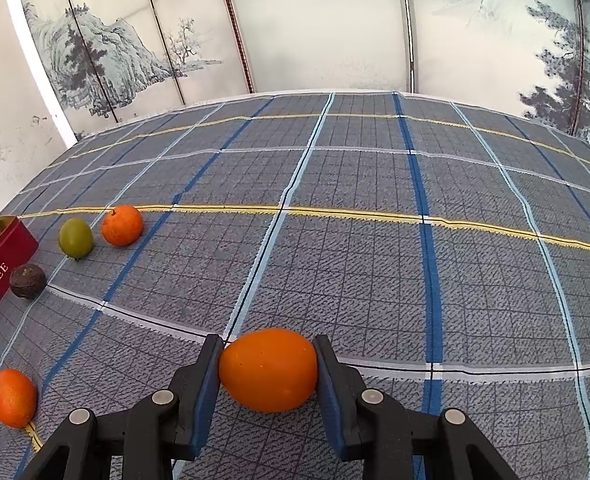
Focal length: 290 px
Operator: Which one is deeper in the image, the spot at <211, 174> or the spot at <98, 285>? Format: JSON
Robot: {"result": "spot at <211, 174>"}
Operator: From the camera, how far is the spot at <54, 188> in m? Round it. Format: JSON
Robot: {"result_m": 0.39}
Operator: Give an estimate of the distance between the spot at <376, 399> and the spot at <54, 188>. In m, please. Round it. Format: JSON
Robot: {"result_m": 0.59}
Operator: Straight-line distance, the spot at <72, 380> to the spot at <490, 123> in m? Round it. Format: JSON
Robot: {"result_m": 0.55}
Operator: How much further away from here is the spot at <490, 123> than the spot at <72, 380> in m? Round it. Format: JSON
Robot: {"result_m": 0.21}
Operator: The spot at <98, 285> is how far from the spot at <211, 174> in m? Round it. Format: JSON
Robot: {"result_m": 0.15}
Operator: Given 0.2 m, is the spot at <376, 399> nearer the camera than that? Format: JSON
Robot: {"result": true}
